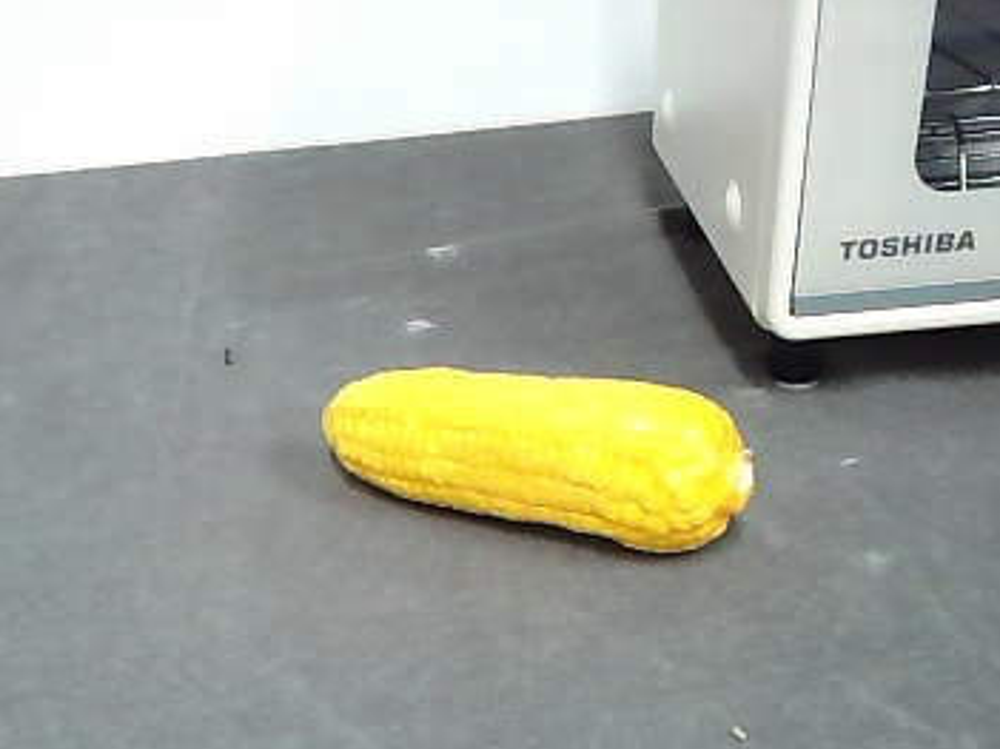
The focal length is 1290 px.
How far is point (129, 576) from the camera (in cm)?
37.7
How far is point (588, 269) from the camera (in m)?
0.542
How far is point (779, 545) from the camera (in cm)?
36.4
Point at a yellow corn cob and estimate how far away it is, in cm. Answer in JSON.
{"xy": [539, 451], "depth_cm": 35.7}
